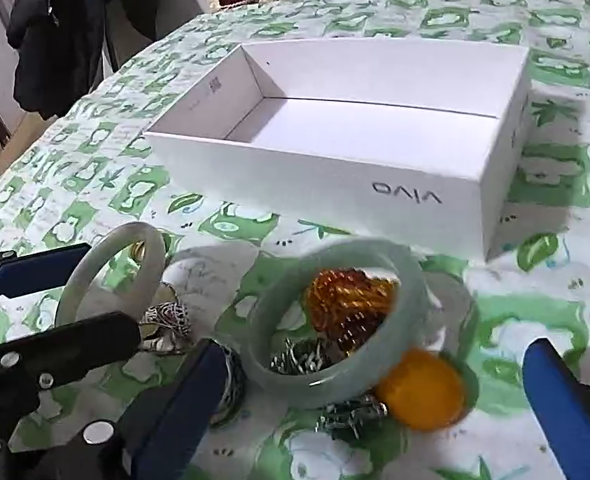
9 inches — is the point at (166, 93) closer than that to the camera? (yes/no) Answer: No
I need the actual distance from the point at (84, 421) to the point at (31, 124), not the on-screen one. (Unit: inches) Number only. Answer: 53.4
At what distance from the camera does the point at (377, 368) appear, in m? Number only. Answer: 0.120
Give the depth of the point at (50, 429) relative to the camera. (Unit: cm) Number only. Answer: 17.0
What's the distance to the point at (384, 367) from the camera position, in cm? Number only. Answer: 12.0
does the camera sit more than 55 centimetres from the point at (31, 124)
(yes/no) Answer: Yes
